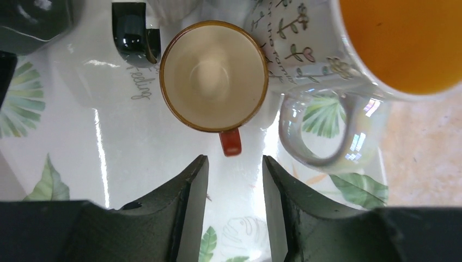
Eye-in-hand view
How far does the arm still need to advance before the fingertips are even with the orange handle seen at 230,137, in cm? 1.2 cm
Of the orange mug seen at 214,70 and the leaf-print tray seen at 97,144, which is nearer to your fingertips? the orange mug
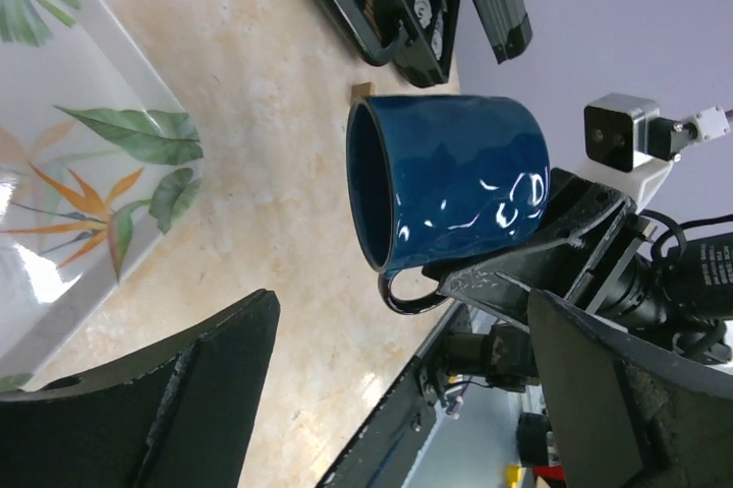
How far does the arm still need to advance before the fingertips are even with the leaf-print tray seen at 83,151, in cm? 10.9 cm
